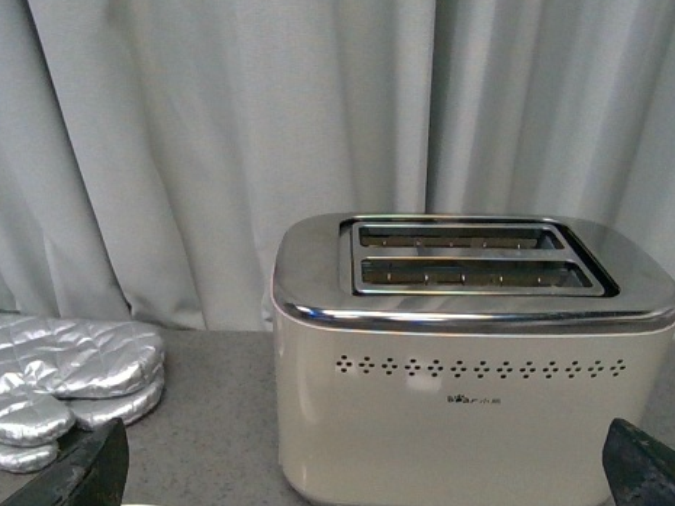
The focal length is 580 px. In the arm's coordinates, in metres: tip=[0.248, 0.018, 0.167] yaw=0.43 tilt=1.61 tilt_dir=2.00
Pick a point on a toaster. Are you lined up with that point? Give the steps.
Toaster: at (459, 355)
Spot straight below the gripper: below the image
Offset right in the image ~ 0.076 m
Offset up in the image ~ 0.201 m
Image right, in the arm's axes = (cos(yaw), sin(yaw)) = (cos(0.43), sin(0.43)) = (0.909, 0.417)
Image up, in the arm's axes = (-sin(yaw), cos(yaw)) = (-0.417, 0.909)
Move = offset right * image right + offset up * image up = 0.076 * (0.909, 0.417) + 0.201 * (-0.417, 0.909) = (-0.015, 0.214) m
Goal = tip + move = (0.248, 0.018) + (-0.015, 0.214) = (0.233, 0.232) m
Distance to move = sqrt((-0.015)**2 + 0.214**2) = 0.215 m
Lined up (within 0.02 m)? 0.215 >= 0.02, so no
